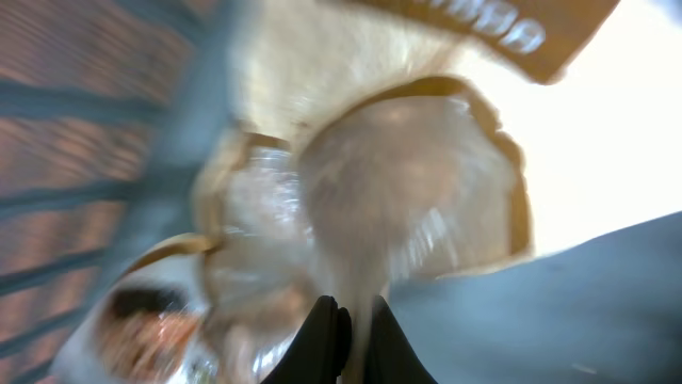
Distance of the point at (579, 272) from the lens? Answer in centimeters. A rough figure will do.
13
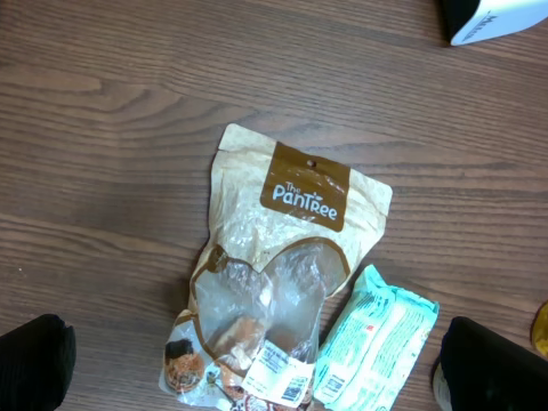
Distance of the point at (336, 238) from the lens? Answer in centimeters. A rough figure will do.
29
